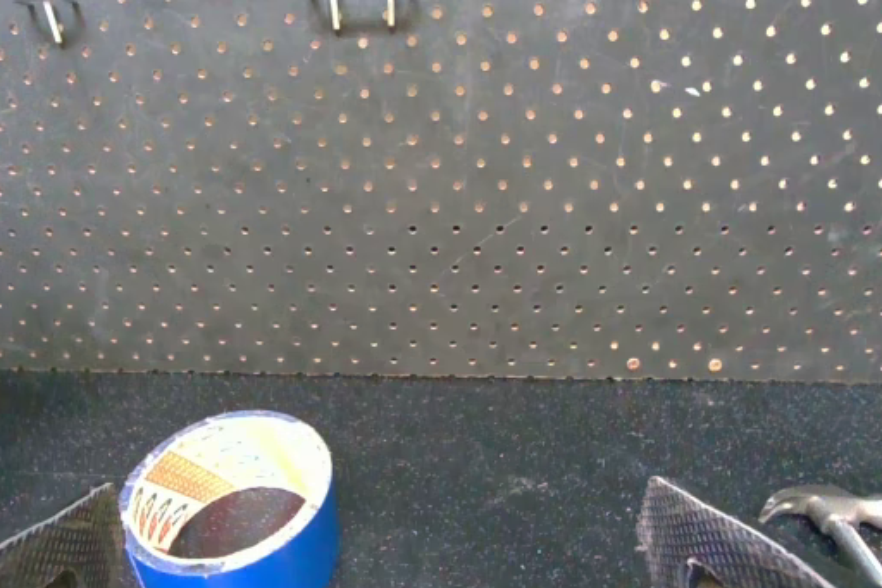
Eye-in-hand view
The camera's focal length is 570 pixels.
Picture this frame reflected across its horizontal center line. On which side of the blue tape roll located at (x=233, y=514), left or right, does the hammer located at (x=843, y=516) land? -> right
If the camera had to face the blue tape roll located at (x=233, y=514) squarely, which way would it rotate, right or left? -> left
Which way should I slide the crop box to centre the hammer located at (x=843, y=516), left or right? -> right
